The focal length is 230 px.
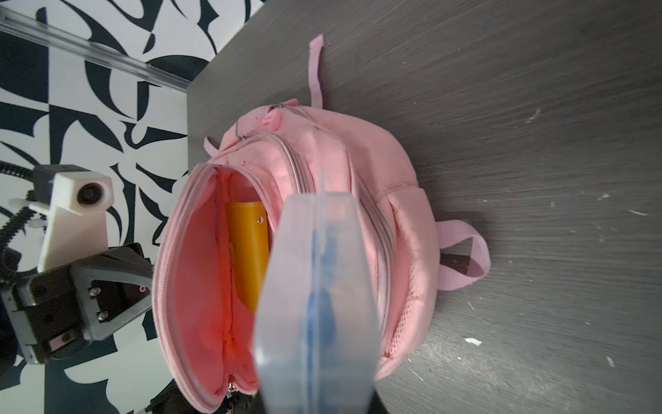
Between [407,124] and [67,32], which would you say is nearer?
[407,124]

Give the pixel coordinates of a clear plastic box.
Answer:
(314, 304)

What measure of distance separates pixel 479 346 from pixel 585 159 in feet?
0.54

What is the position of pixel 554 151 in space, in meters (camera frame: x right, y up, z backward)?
(0.184, 0.041, -0.180)

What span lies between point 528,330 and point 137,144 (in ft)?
2.92

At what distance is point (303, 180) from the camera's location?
200 millimetres

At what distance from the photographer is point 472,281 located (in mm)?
216

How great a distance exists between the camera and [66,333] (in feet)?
0.63

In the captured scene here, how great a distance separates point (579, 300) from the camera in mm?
170

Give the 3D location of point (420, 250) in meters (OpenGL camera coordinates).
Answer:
(0.085, -0.033, -0.192)

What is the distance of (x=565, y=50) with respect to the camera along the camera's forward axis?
0.18m

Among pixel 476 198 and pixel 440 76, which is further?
pixel 440 76

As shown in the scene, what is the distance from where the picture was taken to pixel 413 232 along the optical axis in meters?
0.19

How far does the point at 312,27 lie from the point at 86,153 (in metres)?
0.65

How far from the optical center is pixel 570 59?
175 millimetres

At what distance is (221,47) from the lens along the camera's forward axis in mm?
604

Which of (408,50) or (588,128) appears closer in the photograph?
(588,128)

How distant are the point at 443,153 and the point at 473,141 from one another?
0.087 ft
